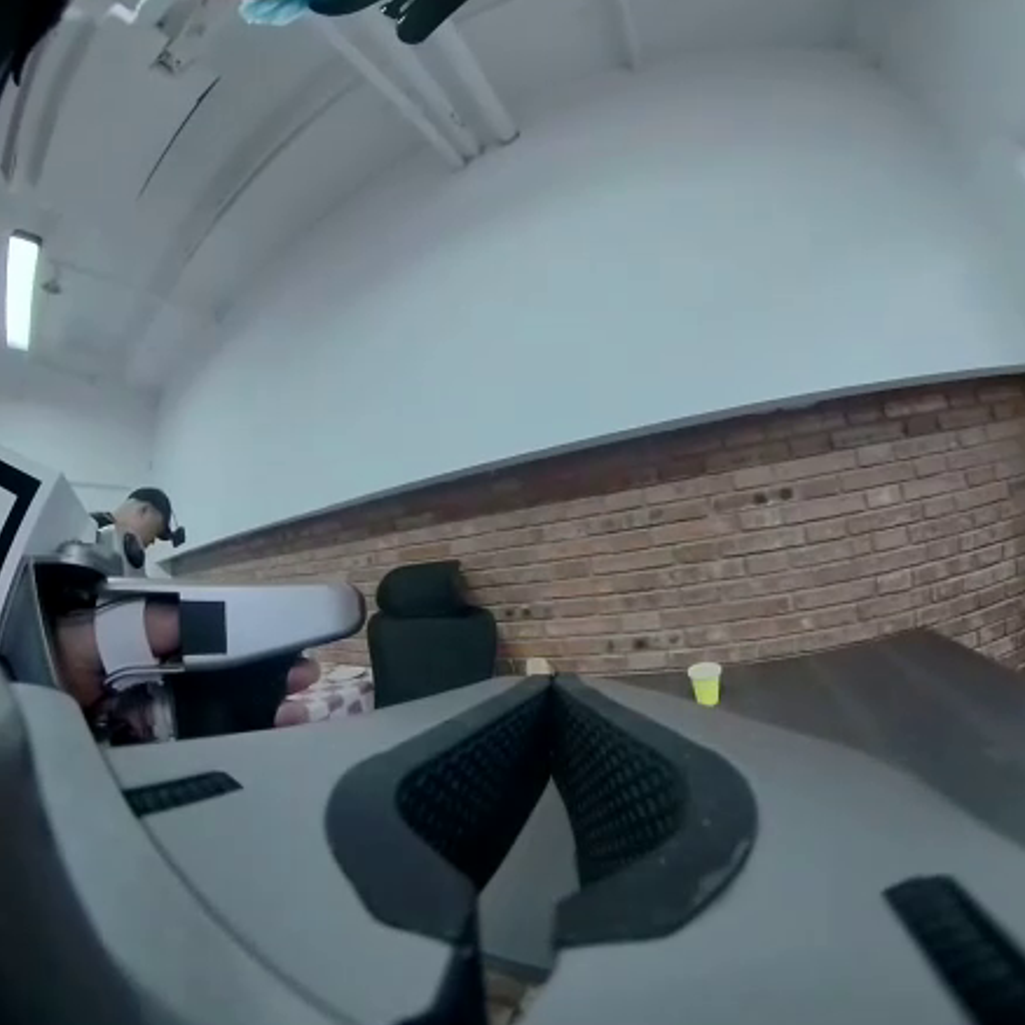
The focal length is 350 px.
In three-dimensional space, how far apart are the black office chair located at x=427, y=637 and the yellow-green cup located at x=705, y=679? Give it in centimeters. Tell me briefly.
Estimated: 77.0 cm.
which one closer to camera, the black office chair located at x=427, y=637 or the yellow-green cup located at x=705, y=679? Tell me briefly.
the yellow-green cup
